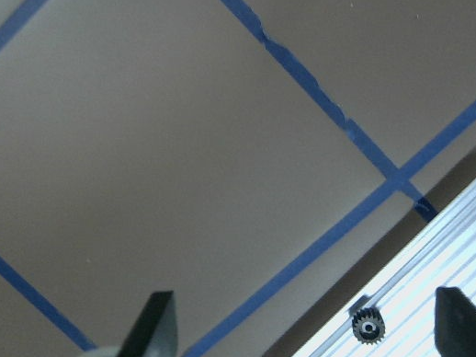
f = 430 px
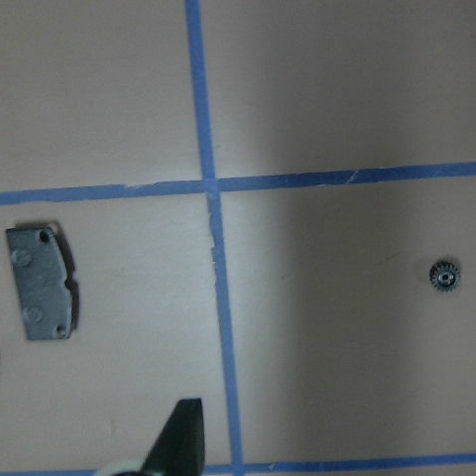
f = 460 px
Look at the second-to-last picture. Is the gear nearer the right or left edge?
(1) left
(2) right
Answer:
(2)
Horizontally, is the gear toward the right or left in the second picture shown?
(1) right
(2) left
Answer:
(1)
